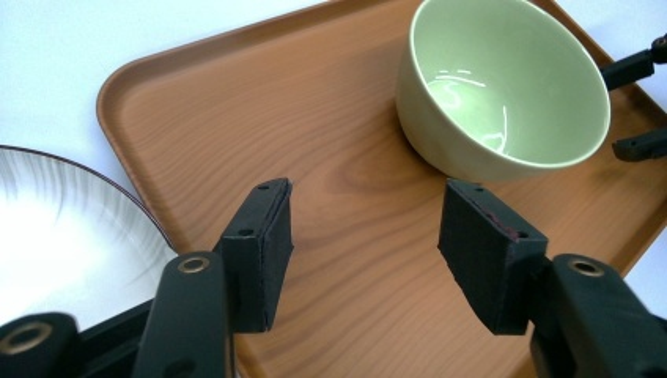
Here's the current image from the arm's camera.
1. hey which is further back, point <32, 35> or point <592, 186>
point <592, 186>
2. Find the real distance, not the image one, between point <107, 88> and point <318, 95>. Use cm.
12.0 cm
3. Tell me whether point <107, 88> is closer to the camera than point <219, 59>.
yes
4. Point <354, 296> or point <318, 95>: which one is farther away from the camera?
point <318, 95>
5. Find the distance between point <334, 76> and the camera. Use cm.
23.5 cm
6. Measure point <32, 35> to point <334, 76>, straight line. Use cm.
17.9 cm
